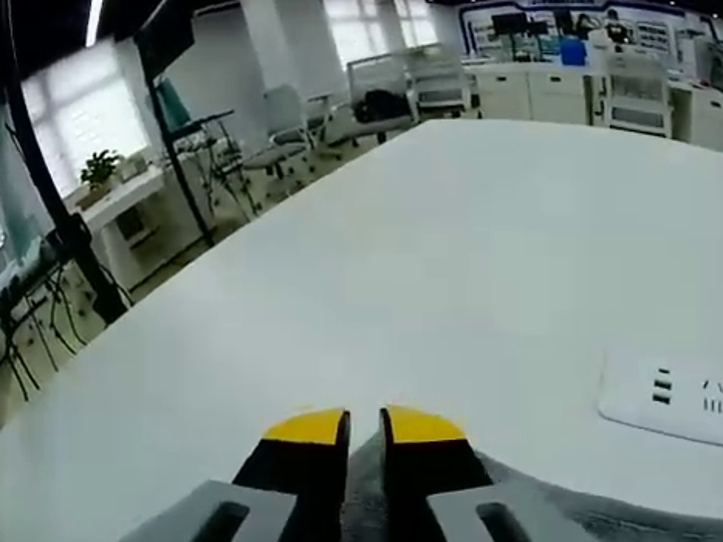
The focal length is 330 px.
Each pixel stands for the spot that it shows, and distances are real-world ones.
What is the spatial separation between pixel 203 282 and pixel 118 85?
441.3cm

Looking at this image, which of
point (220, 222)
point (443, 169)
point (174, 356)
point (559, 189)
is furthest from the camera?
point (220, 222)

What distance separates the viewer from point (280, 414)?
0.611 feet

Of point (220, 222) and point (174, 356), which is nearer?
point (174, 356)

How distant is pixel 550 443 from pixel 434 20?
285.91 inches

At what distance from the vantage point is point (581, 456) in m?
0.12

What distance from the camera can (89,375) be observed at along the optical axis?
0.25 metres

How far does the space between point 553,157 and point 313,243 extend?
1.210 feet

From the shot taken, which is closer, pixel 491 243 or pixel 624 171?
pixel 491 243

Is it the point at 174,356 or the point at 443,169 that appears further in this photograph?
the point at 443,169

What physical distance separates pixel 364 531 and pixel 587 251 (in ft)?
0.86

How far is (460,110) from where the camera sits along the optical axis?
2142 millimetres

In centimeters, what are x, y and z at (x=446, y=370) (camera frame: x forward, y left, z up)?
(18.6, -5.1, -6.0)

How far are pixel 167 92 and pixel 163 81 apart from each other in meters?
0.07

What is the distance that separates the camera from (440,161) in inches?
18.73

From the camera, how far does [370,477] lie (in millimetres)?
141

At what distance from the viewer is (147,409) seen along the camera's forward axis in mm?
204

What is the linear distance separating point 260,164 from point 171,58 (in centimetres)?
137.8

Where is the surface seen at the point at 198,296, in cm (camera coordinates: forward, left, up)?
(32.6, 17.6, -2.9)

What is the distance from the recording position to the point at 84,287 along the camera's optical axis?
2.11 meters

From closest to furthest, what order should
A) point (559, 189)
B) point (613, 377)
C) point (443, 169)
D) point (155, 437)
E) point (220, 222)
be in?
point (613, 377), point (155, 437), point (559, 189), point (443, 169), point (220, 222)

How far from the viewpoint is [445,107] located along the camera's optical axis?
2.18 meters

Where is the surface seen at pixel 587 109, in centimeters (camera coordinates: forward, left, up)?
(162.3, -153.4, 107.5)
